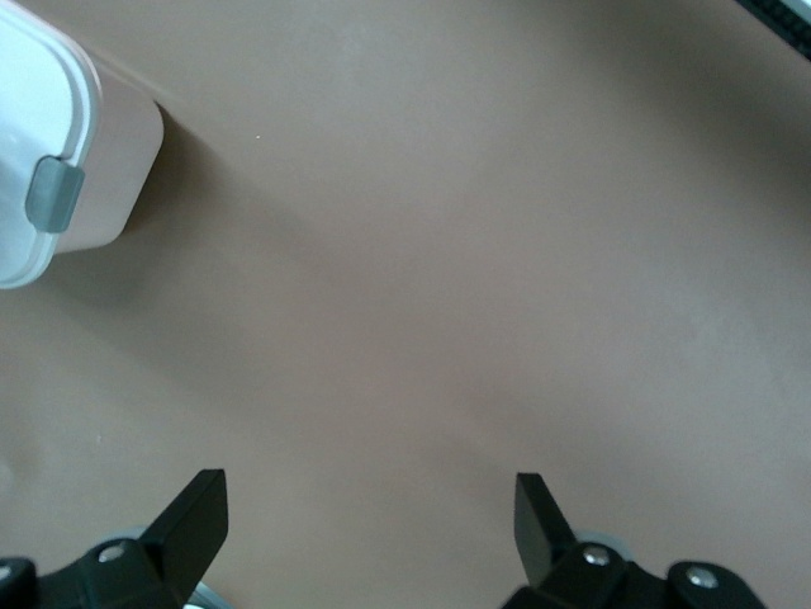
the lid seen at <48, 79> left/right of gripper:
Left.
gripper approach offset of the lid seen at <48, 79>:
0.268 metres.
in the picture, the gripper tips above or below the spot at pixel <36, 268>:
Below.
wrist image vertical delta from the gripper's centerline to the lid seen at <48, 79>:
0.218 metres up.
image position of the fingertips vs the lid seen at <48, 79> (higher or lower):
Lower.
